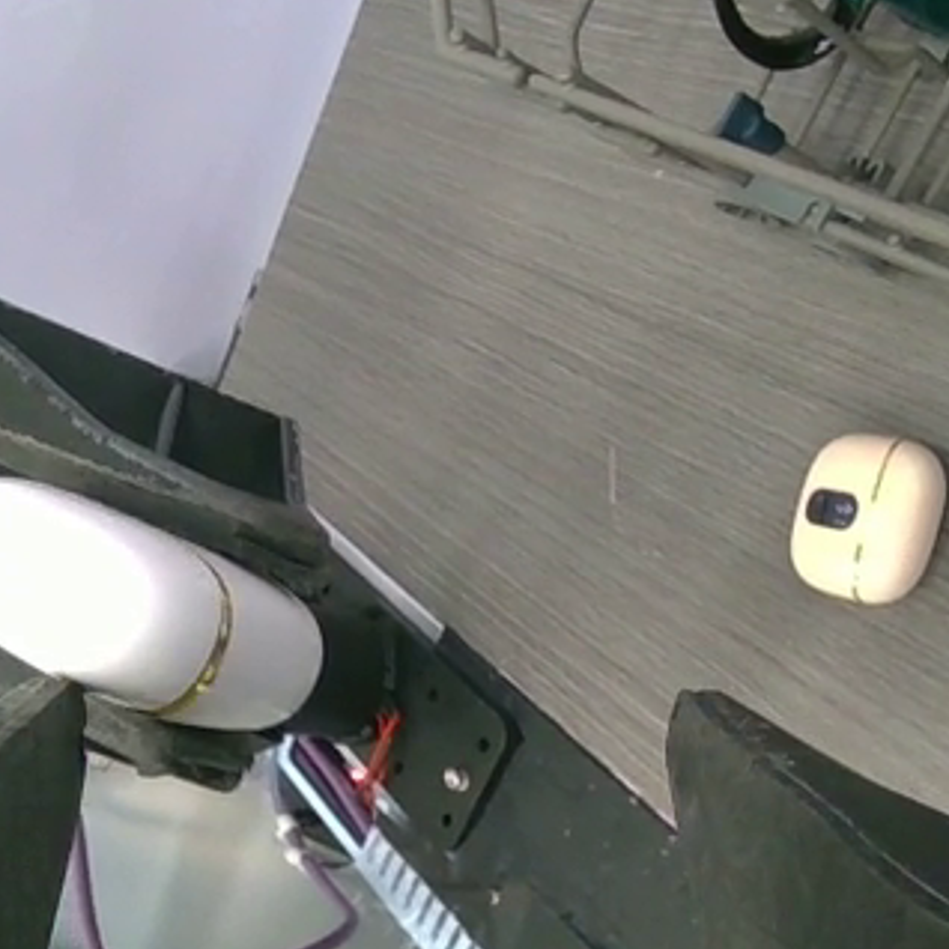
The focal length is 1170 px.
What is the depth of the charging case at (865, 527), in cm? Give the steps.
True size ≈ 5.3 cm
Opposite edges: (847, 600), (888, 435)
Apparent size = √((888 - 847)² + (600 - 435)²) = 170 px
Distance from the camera = focal length × true size / apparent size = 1170 × 5.3 / 170 = 36.5 cm
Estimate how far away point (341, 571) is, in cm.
60.2
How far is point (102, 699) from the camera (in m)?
0.156
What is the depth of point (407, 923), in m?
0.536
